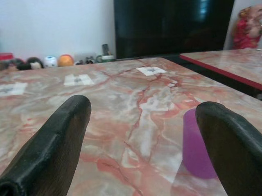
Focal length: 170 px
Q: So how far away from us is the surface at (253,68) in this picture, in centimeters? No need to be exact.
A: about 69 cm
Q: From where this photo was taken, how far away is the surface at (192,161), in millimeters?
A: about 227 mm
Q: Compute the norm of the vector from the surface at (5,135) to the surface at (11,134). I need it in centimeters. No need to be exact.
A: about 1 cm
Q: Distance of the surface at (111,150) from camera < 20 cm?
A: no
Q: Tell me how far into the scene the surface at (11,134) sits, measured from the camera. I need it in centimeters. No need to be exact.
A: about 33 cm
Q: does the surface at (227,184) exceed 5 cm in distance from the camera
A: yes
